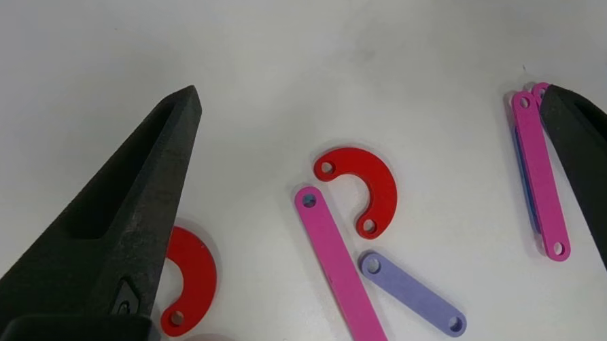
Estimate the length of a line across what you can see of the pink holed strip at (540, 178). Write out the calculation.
Real span: about 12.7 cm
Opposite edges: (529, 92), (552, 259)
Span in pixels = sqrt((552 - 529)^2 + (259 - 92)^2) = 169 px
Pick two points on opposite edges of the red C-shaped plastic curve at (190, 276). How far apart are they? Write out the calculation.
Real span: about 5.9 cm
Opposite edges: (185, 332), (194, 235)
Span in pixels = sqrt((194 - 185)^2 + (332 - 235)^2) = 97 px
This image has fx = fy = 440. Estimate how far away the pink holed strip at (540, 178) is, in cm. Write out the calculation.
Depth = focal length * real span / span in pixels = 440 * 12.7 / 169 = 33.1 cm
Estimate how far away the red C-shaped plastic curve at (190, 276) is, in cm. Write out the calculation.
Depth = focal length * real span / span in pixels = 440 * 5.9 / 97 = 26.8 cm
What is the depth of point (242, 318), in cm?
28.5
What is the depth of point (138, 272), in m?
0.082
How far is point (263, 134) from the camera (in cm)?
31.2
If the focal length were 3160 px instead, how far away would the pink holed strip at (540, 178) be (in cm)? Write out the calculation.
Depth = focal length * real span / span in pixels = 3160 * 12.7 / 169 = 237.5 cm
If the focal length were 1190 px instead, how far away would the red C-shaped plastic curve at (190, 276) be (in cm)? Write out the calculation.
Depth = focal length * real span / span in pixels = 1190 * 5.9 / 97 = 72.4 cm
